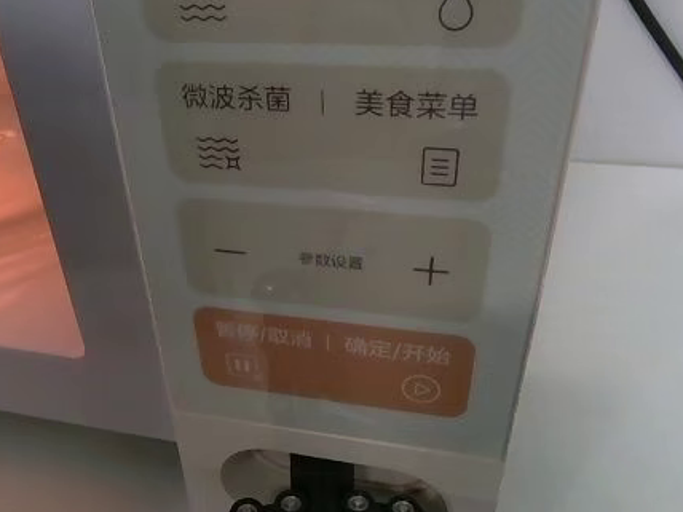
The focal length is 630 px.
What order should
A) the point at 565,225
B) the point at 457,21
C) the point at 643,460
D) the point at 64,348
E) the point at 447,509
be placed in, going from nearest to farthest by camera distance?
the point at 457,21 → the point at 447,509 → the point at 64,348 → the point at 643,460 → the point at 565,225

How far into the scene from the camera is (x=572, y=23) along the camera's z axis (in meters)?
0.091

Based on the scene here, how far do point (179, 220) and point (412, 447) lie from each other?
0.074 metres

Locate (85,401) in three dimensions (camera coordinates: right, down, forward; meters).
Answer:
(-0.083, 0.047, 0.199)

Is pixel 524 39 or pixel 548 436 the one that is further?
pixel 548 436

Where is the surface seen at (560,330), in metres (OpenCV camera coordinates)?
(0.095, 0.032, 0.285)

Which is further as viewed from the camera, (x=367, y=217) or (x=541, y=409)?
(x=541, y=409)

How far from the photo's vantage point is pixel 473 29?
3.66 inches

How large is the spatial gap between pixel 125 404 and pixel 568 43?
163 millimetres

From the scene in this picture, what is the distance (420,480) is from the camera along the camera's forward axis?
156 mm

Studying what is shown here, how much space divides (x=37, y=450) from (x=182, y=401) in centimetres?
10.8

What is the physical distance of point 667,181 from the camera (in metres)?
0.397

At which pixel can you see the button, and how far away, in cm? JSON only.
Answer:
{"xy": [254, 472], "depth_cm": 16.7}

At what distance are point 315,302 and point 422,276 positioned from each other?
0.073ft

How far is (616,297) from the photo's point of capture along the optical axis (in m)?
0.304

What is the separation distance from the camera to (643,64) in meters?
0.381

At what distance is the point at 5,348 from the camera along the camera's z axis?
0.196 m

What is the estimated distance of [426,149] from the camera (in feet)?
0.344
